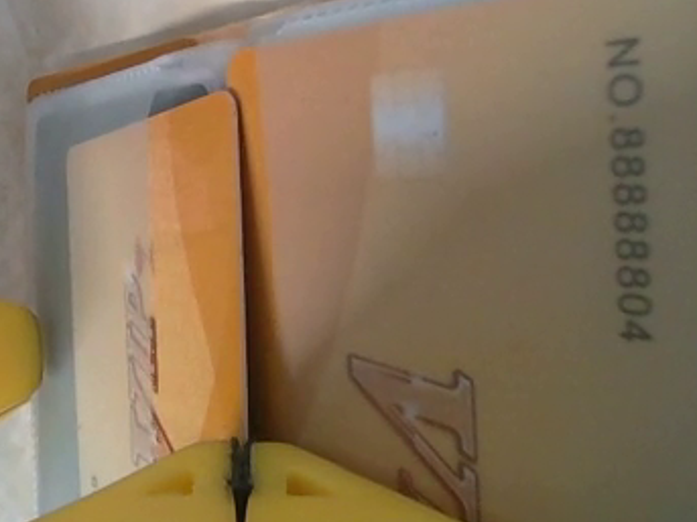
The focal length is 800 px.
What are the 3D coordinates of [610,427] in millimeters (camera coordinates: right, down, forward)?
(21, 13, 70)

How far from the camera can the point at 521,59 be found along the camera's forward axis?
0.236 feet

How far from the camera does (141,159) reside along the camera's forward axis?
0.113 meters

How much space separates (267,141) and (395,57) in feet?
0.067

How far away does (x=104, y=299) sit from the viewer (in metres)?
0.125

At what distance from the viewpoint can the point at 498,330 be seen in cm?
7.6

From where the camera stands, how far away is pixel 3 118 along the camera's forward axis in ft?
0.601

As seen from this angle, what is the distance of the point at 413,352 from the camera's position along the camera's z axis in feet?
0.269

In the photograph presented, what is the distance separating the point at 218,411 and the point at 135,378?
0.023 metres

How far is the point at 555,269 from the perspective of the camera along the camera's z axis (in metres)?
0.072

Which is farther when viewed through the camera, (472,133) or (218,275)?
(218,275)

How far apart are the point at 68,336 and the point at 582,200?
10.2cm

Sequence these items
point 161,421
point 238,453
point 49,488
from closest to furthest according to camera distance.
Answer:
point 238,453 → point 161,421 → point 49,488

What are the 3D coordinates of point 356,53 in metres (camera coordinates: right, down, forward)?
(0.001, -0.022, 0.084)

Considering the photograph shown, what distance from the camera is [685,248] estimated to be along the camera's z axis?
6.5cm

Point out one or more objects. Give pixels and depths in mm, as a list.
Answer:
- numbered gold card (484, 216): 76 mm

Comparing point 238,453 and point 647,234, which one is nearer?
point 647,234

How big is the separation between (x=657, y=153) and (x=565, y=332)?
0.017 meters
